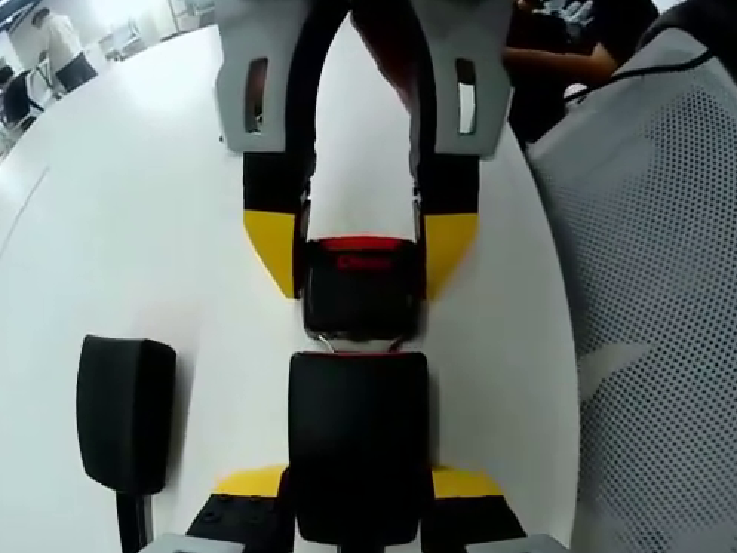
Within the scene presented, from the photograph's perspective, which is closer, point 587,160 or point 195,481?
point 195,481

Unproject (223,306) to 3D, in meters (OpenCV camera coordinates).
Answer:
(-0.072, 0.014, 0.145)

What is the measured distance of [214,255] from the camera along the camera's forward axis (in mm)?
158

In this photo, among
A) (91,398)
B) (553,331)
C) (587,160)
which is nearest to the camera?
(91,398)

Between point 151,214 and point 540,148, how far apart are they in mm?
289

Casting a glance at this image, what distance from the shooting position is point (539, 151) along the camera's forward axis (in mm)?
211

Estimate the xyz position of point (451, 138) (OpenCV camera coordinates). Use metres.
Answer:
(0.028, -0.048, 0.098)

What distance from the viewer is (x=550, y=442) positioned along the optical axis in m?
0.12

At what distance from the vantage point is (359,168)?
188 millimetres

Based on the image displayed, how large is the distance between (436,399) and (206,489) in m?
0.11

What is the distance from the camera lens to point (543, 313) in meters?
0.15

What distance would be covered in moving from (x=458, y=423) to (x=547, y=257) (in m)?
0.11

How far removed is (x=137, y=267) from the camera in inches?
6.09

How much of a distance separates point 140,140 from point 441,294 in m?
0.29

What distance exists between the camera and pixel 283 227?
11.6cm

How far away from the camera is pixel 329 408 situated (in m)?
0.10

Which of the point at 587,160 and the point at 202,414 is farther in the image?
the point at 587,160

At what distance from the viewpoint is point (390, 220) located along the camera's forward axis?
0.558 ft

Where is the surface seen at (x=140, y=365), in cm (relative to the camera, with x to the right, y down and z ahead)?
(-9.6, 3.5, 10.3)

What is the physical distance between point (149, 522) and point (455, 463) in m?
0.15

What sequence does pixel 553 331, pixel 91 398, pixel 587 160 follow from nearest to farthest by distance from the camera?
pixel 91 398, pixel 553 331, pixel 587 160

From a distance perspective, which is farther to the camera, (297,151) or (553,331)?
(553,331)

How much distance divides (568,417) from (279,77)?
0.19 m
